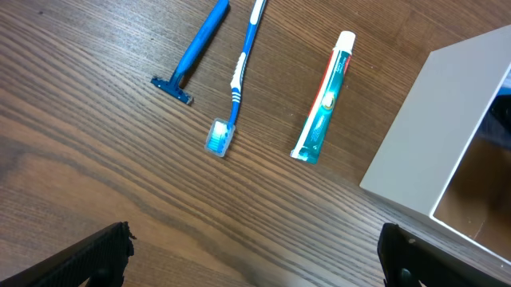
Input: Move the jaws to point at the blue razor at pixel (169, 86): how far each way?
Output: You'd go 8.5 cm left and 1.1 cm up.
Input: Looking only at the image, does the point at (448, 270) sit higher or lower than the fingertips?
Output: The point at (448, 270) is lower in the image.
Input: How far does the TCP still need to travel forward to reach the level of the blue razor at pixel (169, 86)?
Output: 18.4 cm.
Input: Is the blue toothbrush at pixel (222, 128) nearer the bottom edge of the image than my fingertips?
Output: No.
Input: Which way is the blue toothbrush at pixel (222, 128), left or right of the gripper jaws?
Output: That's left.
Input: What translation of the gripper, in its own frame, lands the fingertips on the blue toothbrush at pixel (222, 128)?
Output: It's 3.4 cm left, 2.9 cm down and 17.2 cm forward.
